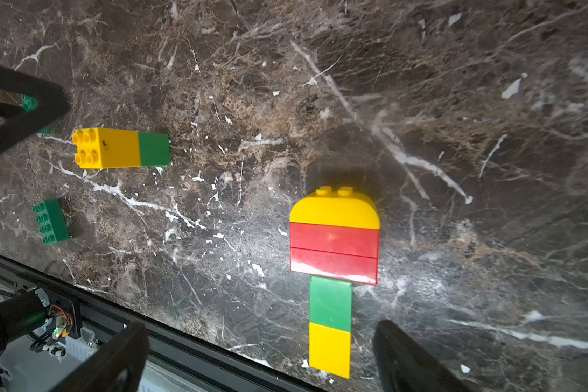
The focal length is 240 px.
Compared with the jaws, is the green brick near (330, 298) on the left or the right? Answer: I'd say right.
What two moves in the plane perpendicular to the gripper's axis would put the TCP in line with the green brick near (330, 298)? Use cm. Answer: The alignment correction needed for the green brick near (330, 298) in gripper coordinates is 5.2 centimeters right and 5.6 centimeters down.
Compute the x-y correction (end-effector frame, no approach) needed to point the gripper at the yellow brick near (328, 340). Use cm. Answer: The offset is 5.3 centimeters right and 8.9 centimeters down.
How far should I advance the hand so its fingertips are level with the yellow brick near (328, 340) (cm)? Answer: 5.9 centimeters in the pointing direction.
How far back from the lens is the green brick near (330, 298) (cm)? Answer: The green brick near (330, 298) sits about 18.1 centimeters away.
